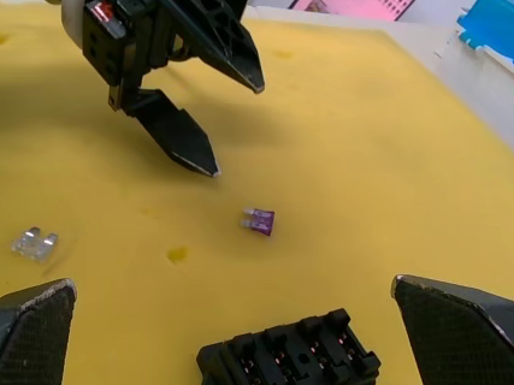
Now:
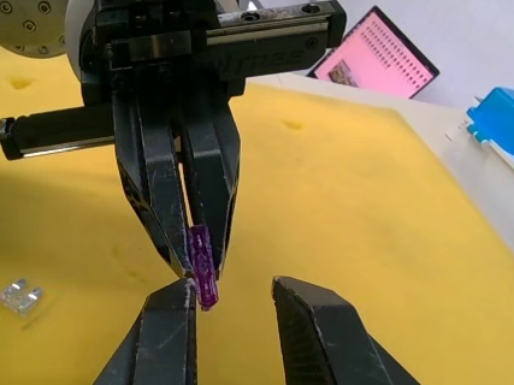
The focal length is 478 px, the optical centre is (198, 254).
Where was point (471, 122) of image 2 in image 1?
[462, 30]
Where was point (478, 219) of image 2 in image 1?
[480, 128]
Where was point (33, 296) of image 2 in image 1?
[48, 242]
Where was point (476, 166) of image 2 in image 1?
[471, 76]
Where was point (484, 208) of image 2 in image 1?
[484, 117]
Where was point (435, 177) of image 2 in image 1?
[431, 92]
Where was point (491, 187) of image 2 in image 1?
[489, 94]
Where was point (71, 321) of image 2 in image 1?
[91, 261]
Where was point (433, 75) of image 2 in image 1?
out of view
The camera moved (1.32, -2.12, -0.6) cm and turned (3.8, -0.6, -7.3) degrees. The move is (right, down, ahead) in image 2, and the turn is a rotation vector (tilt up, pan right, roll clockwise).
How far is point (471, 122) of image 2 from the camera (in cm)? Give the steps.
In image 1: (462, 30)
Lens distortion: small
Corrected for the turn = (462, 30) rotated by (-3.8, 0.6, 7.3) degrees = (485, 101)
Disparity in y = 101 - 122 = -21 px
Pixels from centre = 101 - 254 = -153 px
Depth = (focal length * move down - pixels from centre * move ahead) / disparity = (478 * (-2.12) - (-153) * (-0.6)) / (-21) = (-1013.36 - 91.8) / (-21) = -1105.16 / (-21) = 52.6 cm
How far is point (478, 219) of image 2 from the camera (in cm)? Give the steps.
In image 1: (480, 128)
Lens distortion: small
Corrected for the turn = (480, 128) rotated by (-3.8, 0.6, 7.3) degrees = (495, 197)
Disparity in y = 197 - 219 = -22 px
Pixels from centre = 197 - 254 = -57 px
Depth = (focal length * move down - pixels from centre * move ahead) / disparity = (478 * (-2.12) - (-57) * (-0.6)) / (-22) = (-1013.36 - 34.2) / (-22) = -1047.56 / (-22) = 47.6 cm
